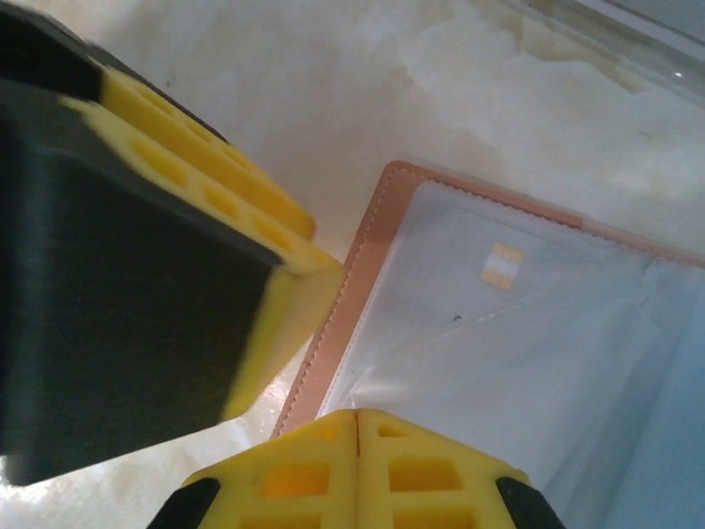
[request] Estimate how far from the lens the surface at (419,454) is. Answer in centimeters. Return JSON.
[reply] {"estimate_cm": 7.1}
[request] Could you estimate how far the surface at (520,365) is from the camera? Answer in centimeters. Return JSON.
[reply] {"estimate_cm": 11.4}
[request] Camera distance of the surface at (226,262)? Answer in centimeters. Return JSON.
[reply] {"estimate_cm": 6.4}
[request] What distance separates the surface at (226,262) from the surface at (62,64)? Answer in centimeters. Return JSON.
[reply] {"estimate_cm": 5.9}
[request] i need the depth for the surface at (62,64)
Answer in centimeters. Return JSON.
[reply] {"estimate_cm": 8.4}
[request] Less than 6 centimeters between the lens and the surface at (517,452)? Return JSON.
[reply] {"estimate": false}
